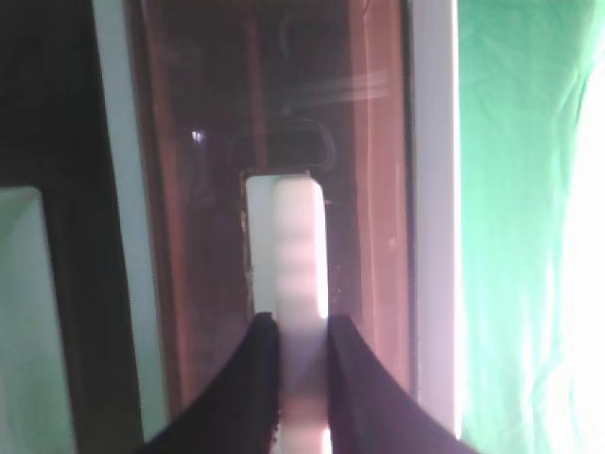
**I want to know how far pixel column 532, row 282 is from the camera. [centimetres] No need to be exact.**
Approximately 36 centimetres.

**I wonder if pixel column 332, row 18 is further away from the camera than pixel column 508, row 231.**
No.

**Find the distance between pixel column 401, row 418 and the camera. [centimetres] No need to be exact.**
Approximately 7 centimetres.

